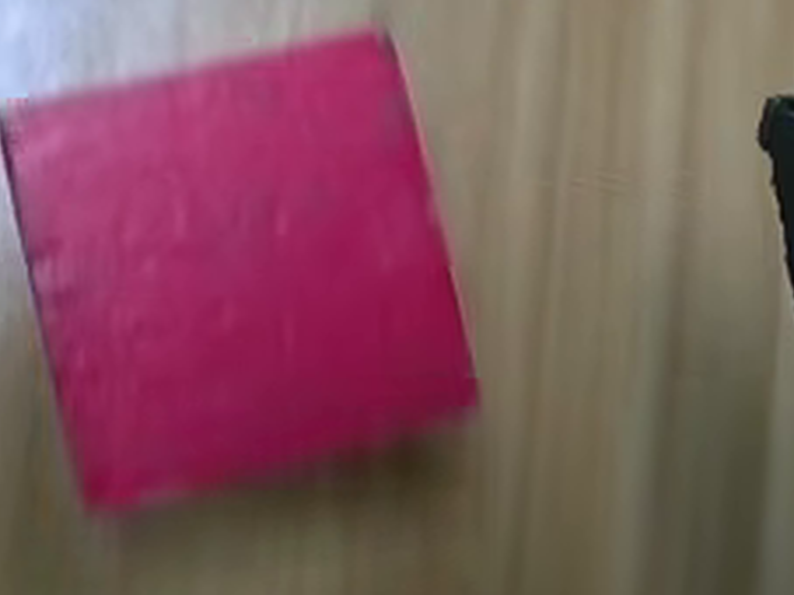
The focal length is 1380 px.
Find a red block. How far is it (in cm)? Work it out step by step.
Pixel: (236, 267)
Endpoints: (196, 67), (284, 478)
Size in pixels = √((284 − 196)² + (478 − 67)²) = 420 px
Actual size ≈ 3.7 cm
Distance from the camera = focal length × actual size / size in pixels = 1380 × 3.7 / 420 = 12.2 cm
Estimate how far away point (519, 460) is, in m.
0.163
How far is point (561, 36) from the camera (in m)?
0.171
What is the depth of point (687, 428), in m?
0.165
